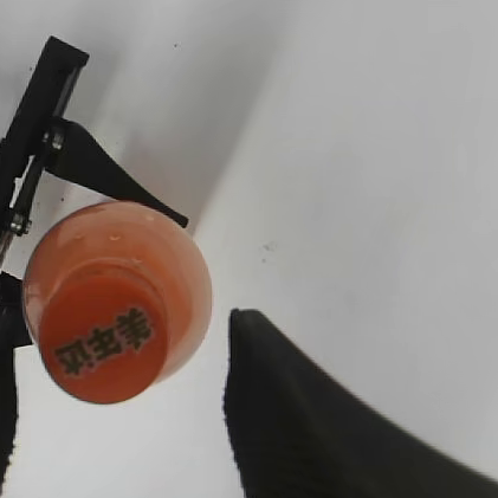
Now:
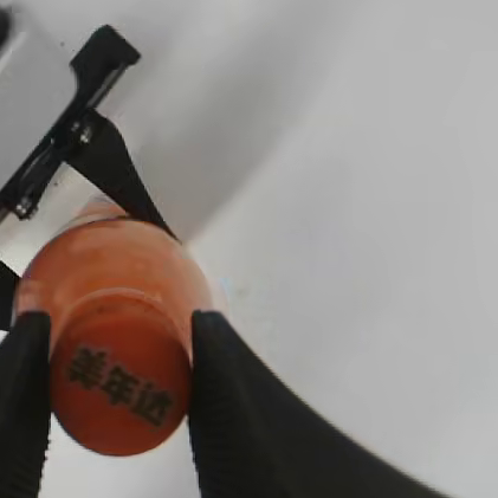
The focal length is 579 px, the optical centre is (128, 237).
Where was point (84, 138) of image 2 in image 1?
[56, 145]
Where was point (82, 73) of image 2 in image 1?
[40, 88]
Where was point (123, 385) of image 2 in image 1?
[104, 339]
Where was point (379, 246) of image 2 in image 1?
[390, 169]
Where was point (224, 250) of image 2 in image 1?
[238, 217]
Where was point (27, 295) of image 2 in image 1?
[31, 299]
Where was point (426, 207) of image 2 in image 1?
[426, 117]
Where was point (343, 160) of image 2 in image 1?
[328, 97]
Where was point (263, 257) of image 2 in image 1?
[278, 213]
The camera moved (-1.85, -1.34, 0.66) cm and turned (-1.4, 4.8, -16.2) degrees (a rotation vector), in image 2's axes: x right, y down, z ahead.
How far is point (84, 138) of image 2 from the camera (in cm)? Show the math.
Same point in image 1: (56, 145)
Lens distortion: small
Corrected for the turn = (56, 145) rotated by (1.4, -4.8, 16.2) degrees = (38, 106)
Parallax in x = 38 - 84 = -46 px
Pixels from centre = 38 - 128 = -90 px
Depth = (focal length · move right - pixels from centre · move ahead) / parallax = (579 · (-1.85) - (-90) · 0.66) / (-46) = (-1071.15 - (-59.4)) / (-46) = -1011.75 / (-46) = 22.0 cm
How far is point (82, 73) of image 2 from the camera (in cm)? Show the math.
Same point in image 1: (40, 88)
Lens distortion: small
Corrected for the turn = (40, 88) rotated by (1.4, -4.8, 16.2) degrees = (38, 45)
Parallax in x = 38 - 82 = -44 px
Pixels from centre = 38 - 128 = -90 px
Depth = (focal length · move right - pixels from centre · move ahead) / parallax = (579 · (-1.85) - (-90) · 0.66) / (-44) = (-1071.15 - (-59.4)) / (-44) = -1011.75 / (-44) = 23.0 cm
